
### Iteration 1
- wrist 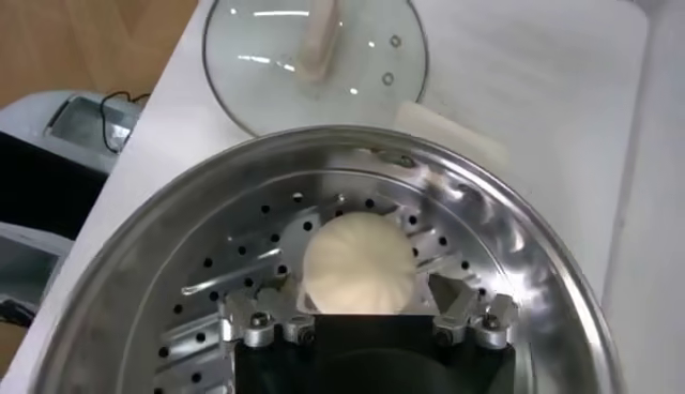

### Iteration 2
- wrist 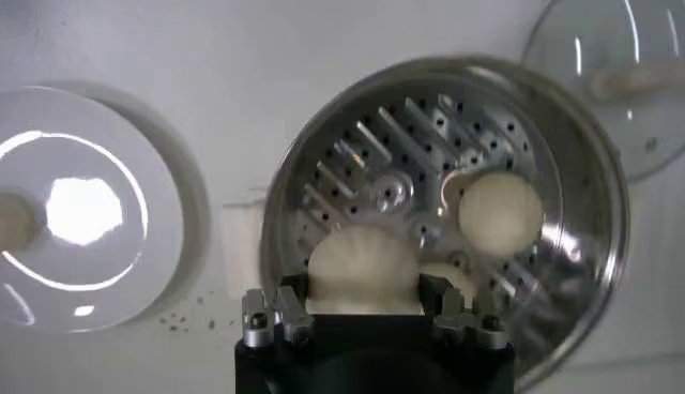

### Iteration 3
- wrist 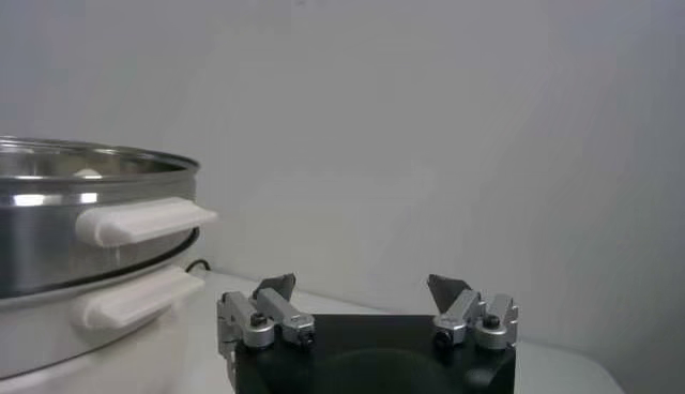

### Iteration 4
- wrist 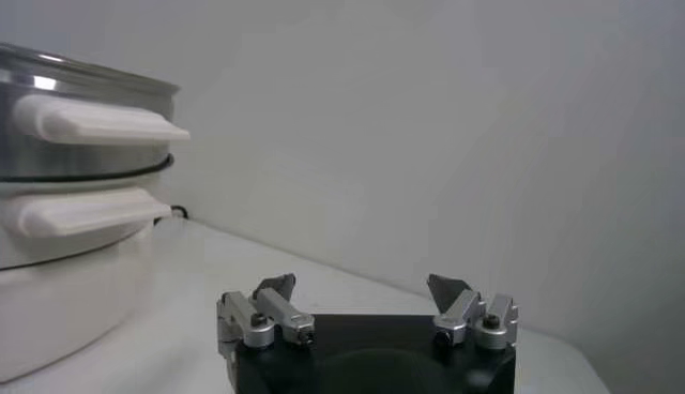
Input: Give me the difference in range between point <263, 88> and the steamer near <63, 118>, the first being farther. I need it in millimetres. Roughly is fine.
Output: 361 mm
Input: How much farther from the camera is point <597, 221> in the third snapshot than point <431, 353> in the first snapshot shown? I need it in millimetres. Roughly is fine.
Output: 335 mm
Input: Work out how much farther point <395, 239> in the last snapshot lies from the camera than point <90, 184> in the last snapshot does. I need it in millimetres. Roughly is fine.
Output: 295 mm
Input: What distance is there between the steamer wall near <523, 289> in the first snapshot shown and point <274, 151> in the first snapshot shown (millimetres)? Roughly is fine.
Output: 186 mm
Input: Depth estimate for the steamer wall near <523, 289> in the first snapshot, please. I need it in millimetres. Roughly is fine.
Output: 234 mm
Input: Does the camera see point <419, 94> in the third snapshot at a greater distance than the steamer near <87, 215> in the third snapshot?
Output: yes
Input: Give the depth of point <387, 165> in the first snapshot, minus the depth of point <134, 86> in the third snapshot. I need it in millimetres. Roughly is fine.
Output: -391 mm
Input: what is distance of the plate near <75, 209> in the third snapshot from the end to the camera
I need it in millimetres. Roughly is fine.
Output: 460 mm
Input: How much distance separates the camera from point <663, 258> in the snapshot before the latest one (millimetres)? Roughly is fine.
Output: 462 mm
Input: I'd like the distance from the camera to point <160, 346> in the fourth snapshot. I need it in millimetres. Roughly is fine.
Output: 312 mm
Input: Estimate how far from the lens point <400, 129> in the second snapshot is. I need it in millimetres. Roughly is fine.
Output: 325 mm
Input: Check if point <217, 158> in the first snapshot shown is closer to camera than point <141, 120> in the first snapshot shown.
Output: yes
